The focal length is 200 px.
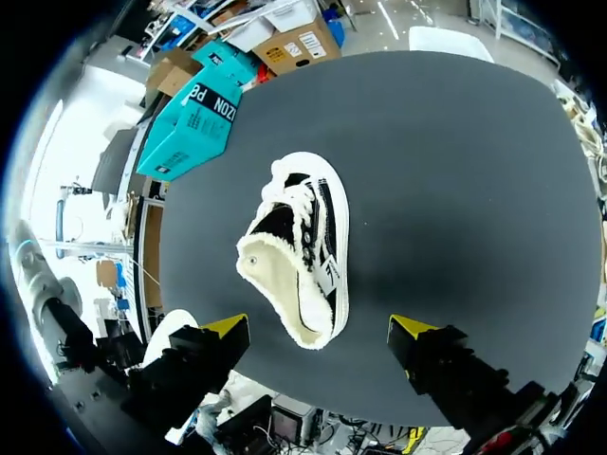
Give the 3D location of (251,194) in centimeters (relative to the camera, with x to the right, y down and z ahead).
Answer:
(-11.8, -8.5, 34.6)

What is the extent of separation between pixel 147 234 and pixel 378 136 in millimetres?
1533

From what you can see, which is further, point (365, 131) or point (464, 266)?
point (365, 131)

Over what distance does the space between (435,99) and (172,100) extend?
2.066ft

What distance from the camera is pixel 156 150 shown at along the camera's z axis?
0.329 m

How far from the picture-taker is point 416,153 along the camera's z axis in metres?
0.229

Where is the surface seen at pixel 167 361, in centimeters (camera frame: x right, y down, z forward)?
(-5.5, 4.5, 4.8)

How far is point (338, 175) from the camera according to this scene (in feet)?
0.904

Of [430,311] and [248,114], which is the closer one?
[430,311]

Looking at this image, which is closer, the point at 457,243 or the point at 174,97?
the point at 457,243

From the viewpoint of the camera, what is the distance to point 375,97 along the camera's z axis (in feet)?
0.850

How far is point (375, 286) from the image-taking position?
242 mm

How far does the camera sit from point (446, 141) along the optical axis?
8.26 inches

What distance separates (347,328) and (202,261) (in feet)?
1.138

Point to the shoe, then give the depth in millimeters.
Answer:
(293,246), 180 millimeters

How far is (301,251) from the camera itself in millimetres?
186

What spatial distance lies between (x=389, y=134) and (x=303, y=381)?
41.2cm

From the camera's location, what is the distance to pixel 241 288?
0.341 m
